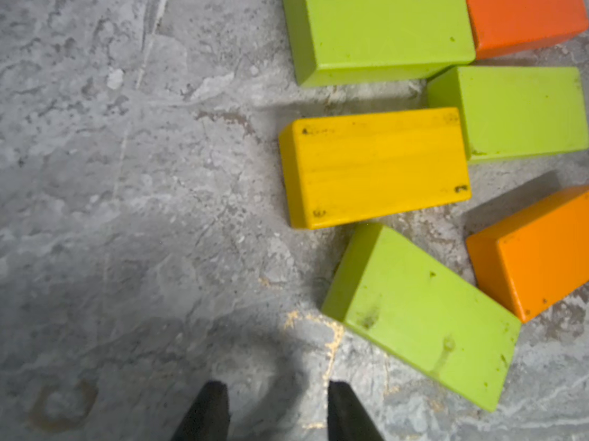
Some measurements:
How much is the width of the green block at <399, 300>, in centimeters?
2.9 cm
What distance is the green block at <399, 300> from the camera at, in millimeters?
99 mm
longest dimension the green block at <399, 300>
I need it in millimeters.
61 mm
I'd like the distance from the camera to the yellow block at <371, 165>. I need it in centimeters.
10.0 cm
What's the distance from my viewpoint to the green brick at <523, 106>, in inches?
4.7 in
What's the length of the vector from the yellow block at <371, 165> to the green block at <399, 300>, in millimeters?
36 mm
